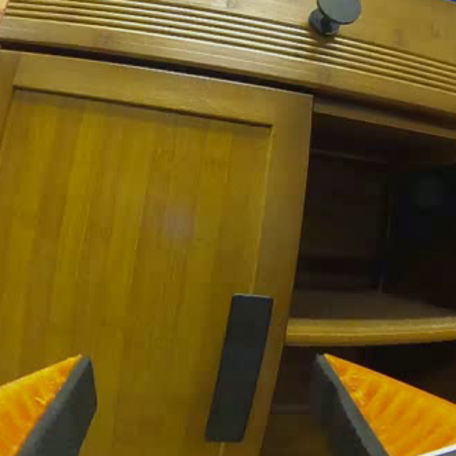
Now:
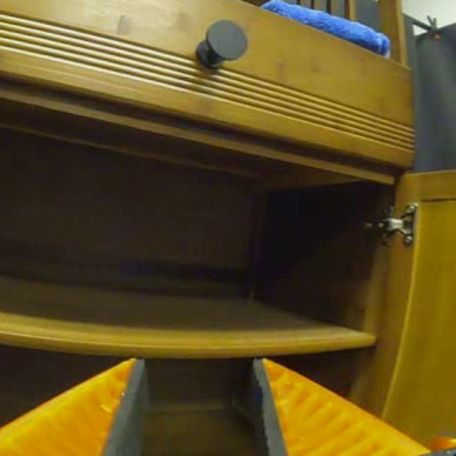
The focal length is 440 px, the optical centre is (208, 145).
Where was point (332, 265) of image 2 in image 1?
out of view
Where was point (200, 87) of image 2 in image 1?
[317, 56]
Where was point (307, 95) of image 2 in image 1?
[429, 60]
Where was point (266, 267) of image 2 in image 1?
[398, 257]
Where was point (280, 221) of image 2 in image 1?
[412, 206]
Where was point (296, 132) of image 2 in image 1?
[422, 100]
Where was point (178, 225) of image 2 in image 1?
[307, 214]
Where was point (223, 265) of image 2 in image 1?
[354, 256]
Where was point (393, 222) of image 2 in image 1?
out of view
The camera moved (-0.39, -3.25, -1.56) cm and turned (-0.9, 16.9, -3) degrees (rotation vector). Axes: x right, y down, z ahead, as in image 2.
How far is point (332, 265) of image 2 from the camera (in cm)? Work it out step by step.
In image 1: out of view, so can't triangulate
Estimated depth ≈ 56.9 cm
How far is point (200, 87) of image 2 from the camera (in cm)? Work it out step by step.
In image 1: (317, 56)
Lens distortion: too large to triangulate
Estimated depth ≈ 39.8 cm
